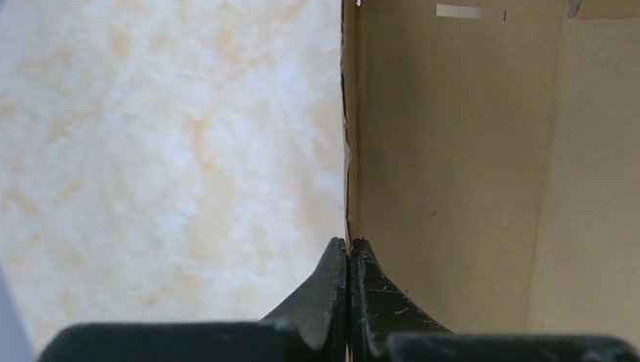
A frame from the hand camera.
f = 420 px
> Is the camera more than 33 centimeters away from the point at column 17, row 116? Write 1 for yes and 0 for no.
1
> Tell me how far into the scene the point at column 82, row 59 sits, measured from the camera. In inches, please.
14.4 inches or so.
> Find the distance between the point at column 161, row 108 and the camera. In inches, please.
The depth is 12.7 inches.
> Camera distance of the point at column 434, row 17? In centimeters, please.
Around 16.3 centimeters.
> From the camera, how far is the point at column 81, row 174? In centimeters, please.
About 39.1 centimeters.
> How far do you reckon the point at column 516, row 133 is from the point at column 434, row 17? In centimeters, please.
It's about 6.1 centimeters.
